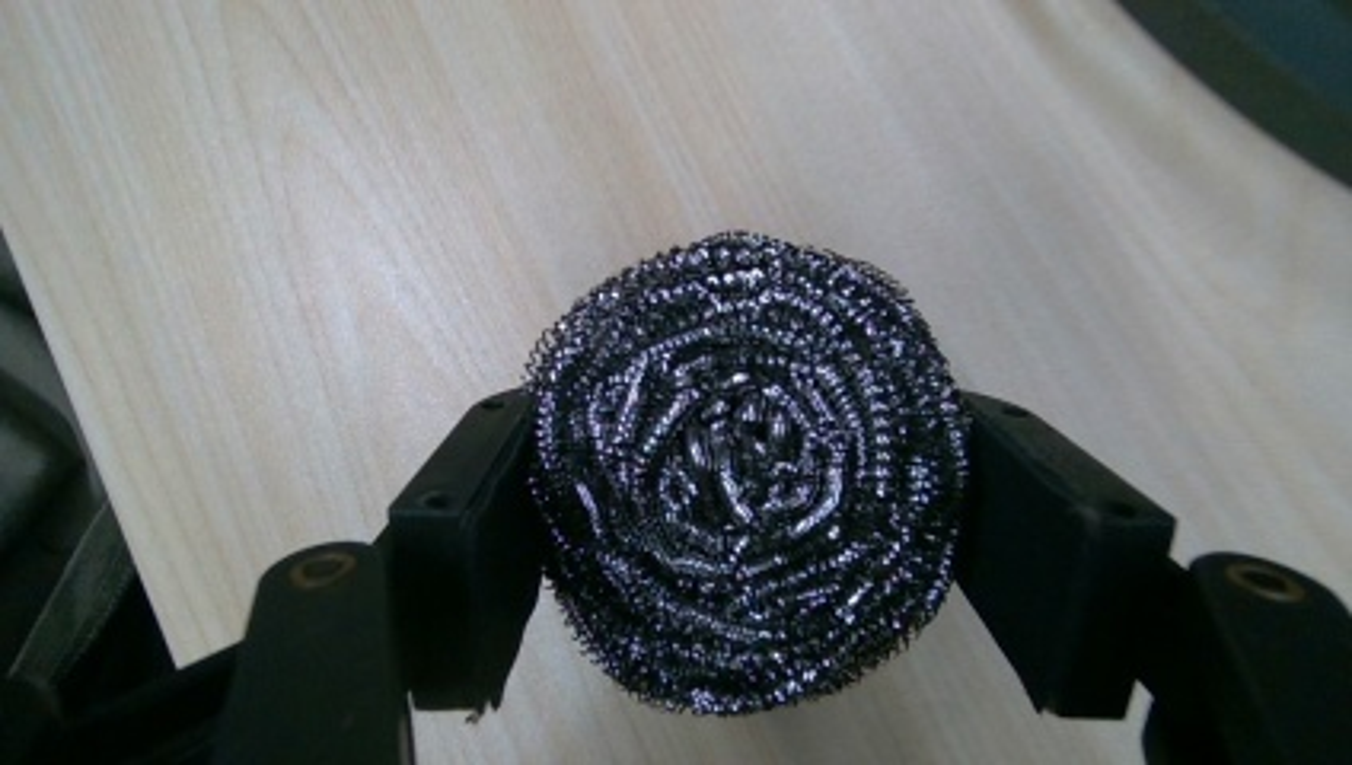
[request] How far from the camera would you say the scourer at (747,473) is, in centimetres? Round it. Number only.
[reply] 7
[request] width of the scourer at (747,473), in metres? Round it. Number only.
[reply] 0.04
